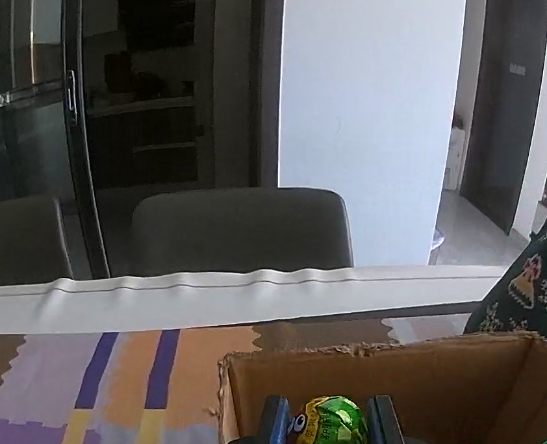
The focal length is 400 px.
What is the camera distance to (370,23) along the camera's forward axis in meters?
1.166

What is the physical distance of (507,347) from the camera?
9.48 inches

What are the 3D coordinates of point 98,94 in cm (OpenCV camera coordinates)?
(-157.0, -119.8, 322.9)

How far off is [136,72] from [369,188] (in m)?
2.687

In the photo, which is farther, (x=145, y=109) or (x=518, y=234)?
(x=145, y=109)

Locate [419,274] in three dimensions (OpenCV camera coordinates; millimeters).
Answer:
(241, 83, 625)

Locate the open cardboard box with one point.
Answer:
(468, 377)

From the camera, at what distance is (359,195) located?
4.605ft

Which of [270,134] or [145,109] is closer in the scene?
[270,134]

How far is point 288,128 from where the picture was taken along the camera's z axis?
4.262 ft

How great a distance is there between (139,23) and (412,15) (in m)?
2.678

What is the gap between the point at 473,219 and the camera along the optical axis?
2.860 metres

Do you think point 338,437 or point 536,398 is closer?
point 338,437

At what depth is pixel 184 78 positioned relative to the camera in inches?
126.40

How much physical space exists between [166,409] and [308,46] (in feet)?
3.726

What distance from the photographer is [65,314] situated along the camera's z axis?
0.537 meters

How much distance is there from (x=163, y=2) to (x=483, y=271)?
10.887 ft

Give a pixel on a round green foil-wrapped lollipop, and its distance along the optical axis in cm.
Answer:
[329, 434], 10.2 cm

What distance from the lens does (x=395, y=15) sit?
3.779ft
